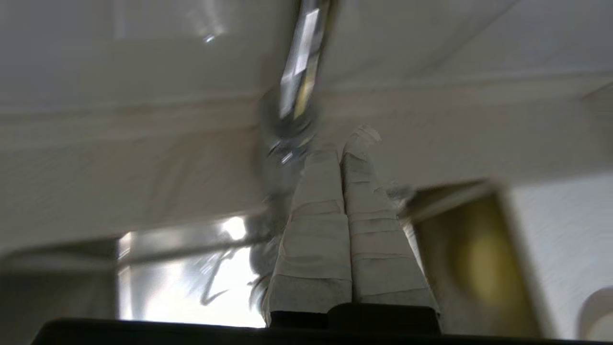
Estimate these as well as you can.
What depth does the camera see the spot at pixel (567, 223) at? Tell me briefly.
About 34.7cm.

What depth does the camera see the spot at pixel (92, 191) at? Tell me briefly.
About 29.4cm.

What depth does the camera see the spot at pixel (469, 257) at? Tell me briefly.
About 42.3cm.

What depth does the camera see the spot at pixel (568, 143) at? Tell me briefly.
About 38.2cm.

What depth does the camera see the spot at pixel (595, 226) at? Tell me briefly.
About 35.2cm.

What depth does the camera see the spot at pixel (555, 247) at? Tell me briefly.
About 33.7cm.

how about the spot at pixel (459, 308), is it farther than 20cm from the camera
Return a boolean.
True

